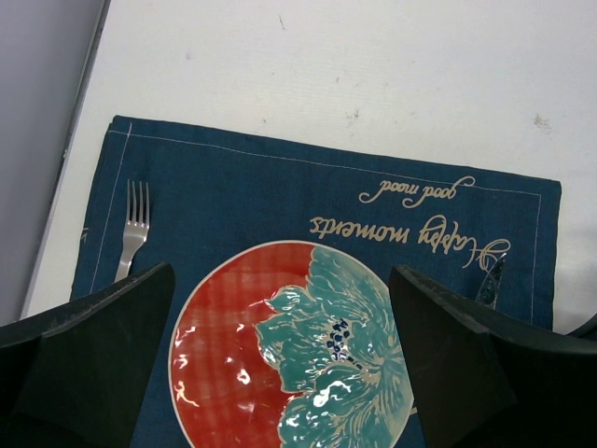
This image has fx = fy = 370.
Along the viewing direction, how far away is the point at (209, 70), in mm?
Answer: about 386 mm
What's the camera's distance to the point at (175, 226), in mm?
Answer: about 357 mm
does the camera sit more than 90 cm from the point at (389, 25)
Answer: no
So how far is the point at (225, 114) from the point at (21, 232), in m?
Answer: about 0.247 m
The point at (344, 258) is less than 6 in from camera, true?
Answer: no
